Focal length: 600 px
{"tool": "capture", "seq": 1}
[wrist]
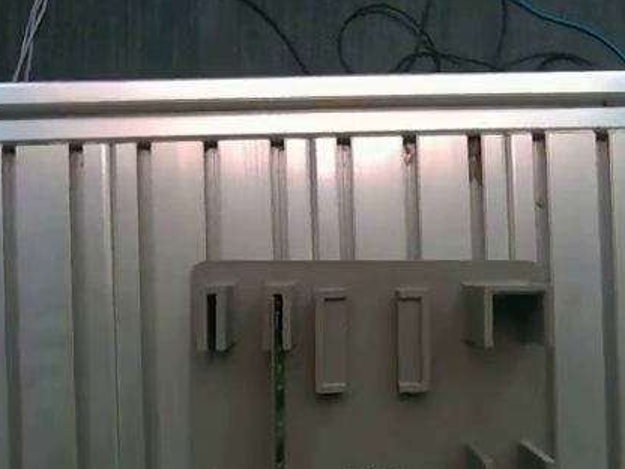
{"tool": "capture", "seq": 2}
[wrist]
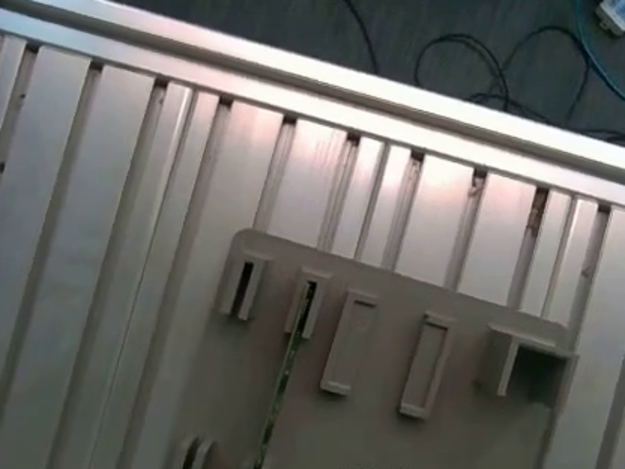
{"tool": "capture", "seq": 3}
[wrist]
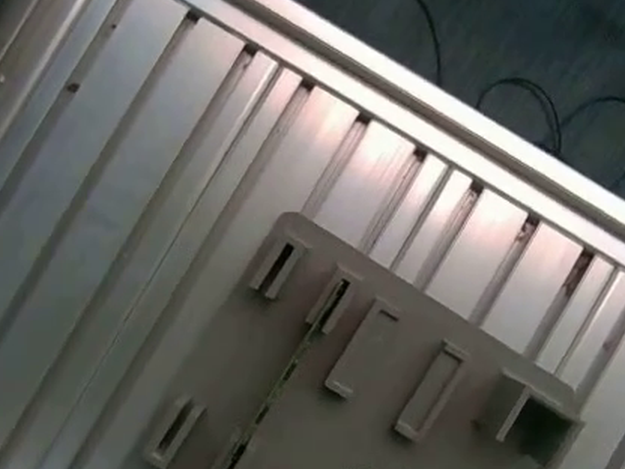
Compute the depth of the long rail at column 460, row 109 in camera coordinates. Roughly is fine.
about 36 cm
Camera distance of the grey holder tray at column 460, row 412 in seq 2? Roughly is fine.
about 34 cm
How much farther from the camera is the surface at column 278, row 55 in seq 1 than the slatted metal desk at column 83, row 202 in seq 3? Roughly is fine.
85 cm
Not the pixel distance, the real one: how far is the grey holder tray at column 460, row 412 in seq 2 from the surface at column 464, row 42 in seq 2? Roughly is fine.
about 102 cm
